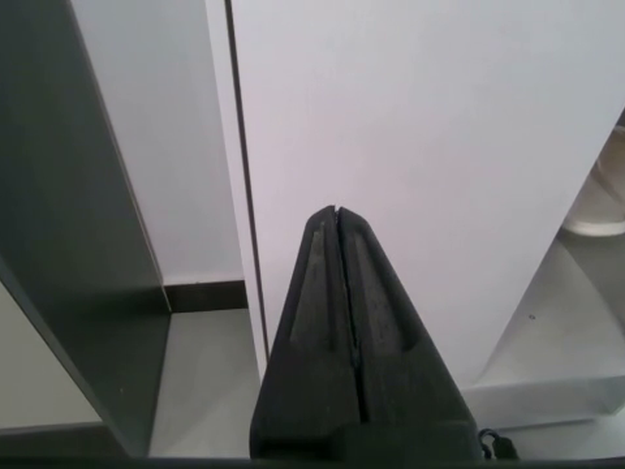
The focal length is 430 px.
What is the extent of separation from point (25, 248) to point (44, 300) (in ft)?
0.159

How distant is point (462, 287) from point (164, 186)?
404mm

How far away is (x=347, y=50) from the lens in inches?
8.80

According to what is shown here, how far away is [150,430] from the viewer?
1.888ft

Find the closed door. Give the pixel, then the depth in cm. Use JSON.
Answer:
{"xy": [434, 130], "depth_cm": 26.2}

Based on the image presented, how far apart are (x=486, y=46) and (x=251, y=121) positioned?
134 mm

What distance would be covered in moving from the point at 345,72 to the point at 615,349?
52.3 centimetres

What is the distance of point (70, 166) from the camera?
1.317 ft

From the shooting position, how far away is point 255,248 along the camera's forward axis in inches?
12.61

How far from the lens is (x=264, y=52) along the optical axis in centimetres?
21.9

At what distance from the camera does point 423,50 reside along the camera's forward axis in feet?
0.748

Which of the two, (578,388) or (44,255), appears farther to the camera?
(578,388)

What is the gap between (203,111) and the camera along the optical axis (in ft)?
1.675

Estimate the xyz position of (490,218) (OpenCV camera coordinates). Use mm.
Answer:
(131, -12, 317)

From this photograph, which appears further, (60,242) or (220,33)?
(60,242)

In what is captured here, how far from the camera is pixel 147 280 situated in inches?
24.32

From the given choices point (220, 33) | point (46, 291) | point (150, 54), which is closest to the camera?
point (220, 33)

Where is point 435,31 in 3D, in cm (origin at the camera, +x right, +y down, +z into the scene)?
(6.4, -10.5, 22.3)
